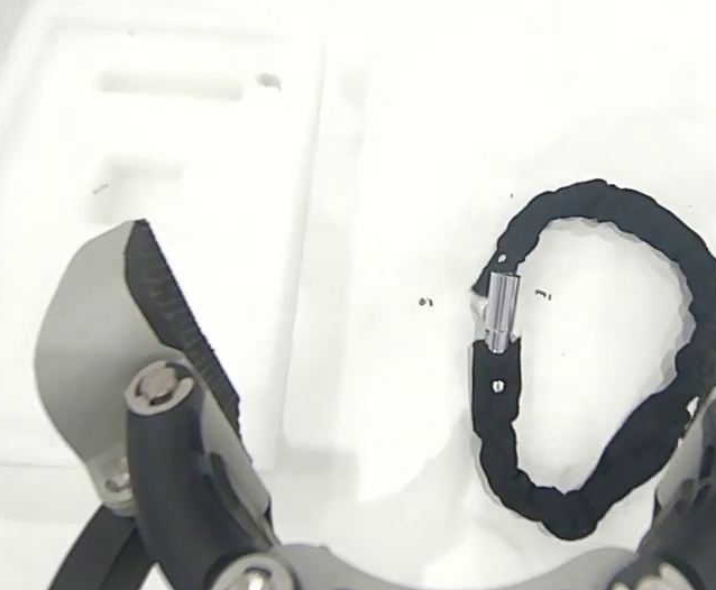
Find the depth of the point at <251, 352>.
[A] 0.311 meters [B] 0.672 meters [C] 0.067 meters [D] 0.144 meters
[A]
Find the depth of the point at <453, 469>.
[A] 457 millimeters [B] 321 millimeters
[B]
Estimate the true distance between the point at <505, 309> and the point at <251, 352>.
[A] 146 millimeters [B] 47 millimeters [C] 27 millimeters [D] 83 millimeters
[A]
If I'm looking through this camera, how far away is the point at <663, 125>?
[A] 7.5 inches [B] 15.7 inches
[B]
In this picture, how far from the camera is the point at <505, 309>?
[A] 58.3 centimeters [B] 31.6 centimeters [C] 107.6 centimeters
[B]
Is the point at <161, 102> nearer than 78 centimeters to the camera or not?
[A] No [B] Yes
[B]
